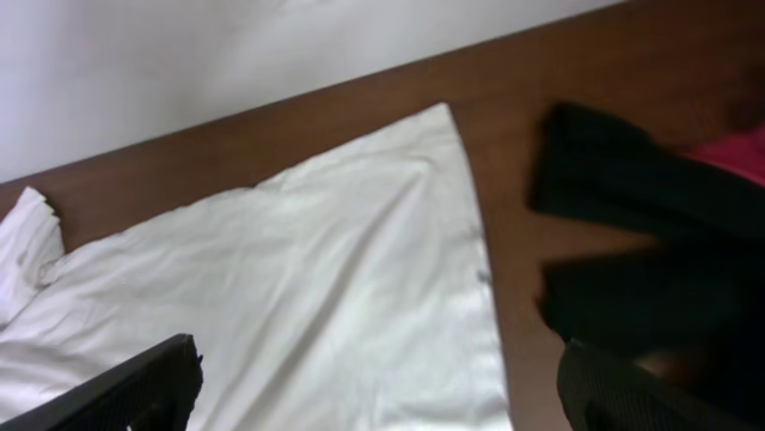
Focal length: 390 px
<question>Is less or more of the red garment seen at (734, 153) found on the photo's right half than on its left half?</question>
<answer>More</answer>
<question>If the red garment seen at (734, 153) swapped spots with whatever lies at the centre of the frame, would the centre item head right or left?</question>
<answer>Right</answer>
